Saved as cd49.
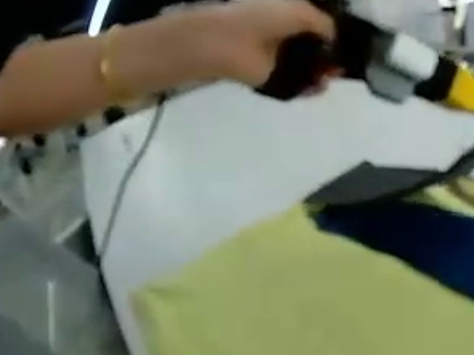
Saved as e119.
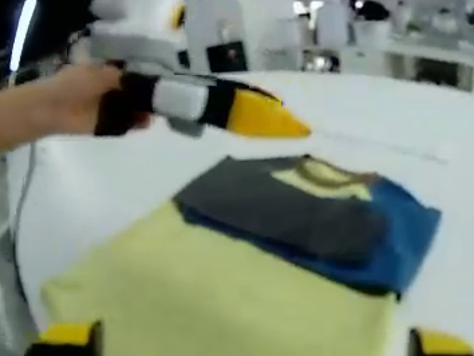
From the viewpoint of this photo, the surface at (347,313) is 20.7cm away.
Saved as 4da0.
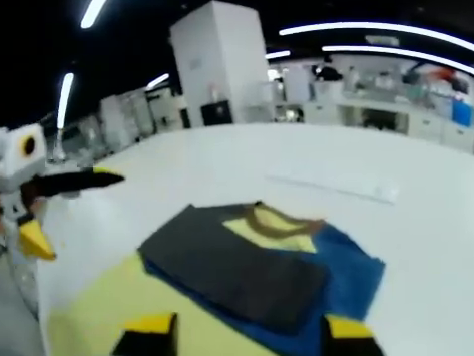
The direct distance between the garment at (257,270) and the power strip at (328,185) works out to 25.4cm.
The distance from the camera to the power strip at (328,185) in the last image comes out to 40.3cm.
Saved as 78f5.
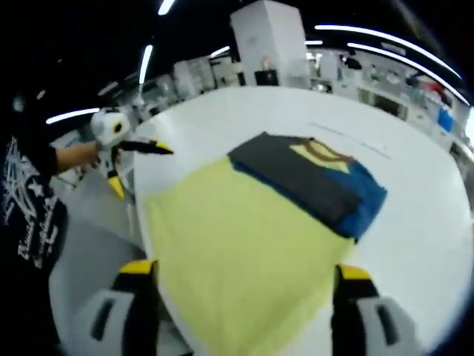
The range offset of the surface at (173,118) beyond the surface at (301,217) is 67.2cm.
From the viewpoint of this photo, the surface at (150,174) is 40.7cm away.
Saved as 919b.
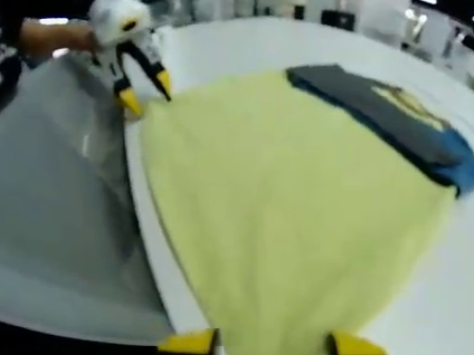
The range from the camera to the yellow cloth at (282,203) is 16.7cm.
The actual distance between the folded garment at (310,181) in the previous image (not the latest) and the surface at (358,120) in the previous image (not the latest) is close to 47.6cm.
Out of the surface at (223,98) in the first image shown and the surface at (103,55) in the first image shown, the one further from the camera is the surface at (223,98) in the first image shown.
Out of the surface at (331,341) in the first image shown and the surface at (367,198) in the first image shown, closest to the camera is the surface at (331,341) in the first image shown.
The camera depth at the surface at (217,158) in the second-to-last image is 38.6cm.
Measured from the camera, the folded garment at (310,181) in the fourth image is 26.1cm away.
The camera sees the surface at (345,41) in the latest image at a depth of 75.4cm.
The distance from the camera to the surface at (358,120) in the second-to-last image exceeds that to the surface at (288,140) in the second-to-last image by 6.7cm.
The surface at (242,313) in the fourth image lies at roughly 14.3cm from the camera.
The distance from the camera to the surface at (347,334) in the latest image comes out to 8.8cm.
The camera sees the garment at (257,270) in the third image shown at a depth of 23.3cm.
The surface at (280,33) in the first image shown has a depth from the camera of 20.5cm.
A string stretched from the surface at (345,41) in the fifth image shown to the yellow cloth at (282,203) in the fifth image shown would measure 90.6cm.
